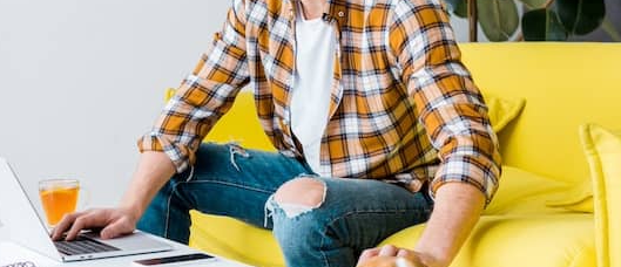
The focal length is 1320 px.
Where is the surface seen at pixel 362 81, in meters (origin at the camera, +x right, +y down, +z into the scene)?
(0.09, -0.09, 2.27)

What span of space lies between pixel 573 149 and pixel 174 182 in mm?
837

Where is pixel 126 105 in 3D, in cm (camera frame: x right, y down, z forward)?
(-56, -8, 398)

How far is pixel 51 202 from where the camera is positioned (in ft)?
8.18

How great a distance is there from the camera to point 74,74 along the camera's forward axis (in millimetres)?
3890

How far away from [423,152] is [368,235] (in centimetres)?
26

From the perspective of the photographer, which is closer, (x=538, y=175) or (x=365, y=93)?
(x=365, y=93)

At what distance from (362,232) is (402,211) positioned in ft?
0.33

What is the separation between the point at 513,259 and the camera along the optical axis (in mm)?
1968

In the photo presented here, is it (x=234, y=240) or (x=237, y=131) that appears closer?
(x=234, y=240)

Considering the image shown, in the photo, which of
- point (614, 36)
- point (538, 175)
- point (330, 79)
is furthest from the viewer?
point (614, 36)

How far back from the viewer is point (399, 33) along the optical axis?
7.18 ft

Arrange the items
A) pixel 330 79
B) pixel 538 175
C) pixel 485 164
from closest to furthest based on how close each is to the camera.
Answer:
pixel 485 164
pixel 330 79
pixel 538 175

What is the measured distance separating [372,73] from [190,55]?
1.89 m

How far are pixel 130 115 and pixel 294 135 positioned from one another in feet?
5.44

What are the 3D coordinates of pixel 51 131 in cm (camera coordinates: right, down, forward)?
(-77, -1, 386)

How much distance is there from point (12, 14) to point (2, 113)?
29cm

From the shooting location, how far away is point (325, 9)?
89.8 inches

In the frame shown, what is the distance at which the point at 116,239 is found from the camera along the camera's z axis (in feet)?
7.11

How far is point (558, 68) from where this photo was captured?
2.82 m

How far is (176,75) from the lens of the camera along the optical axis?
4051 millimetres

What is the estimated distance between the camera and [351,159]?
2300mm
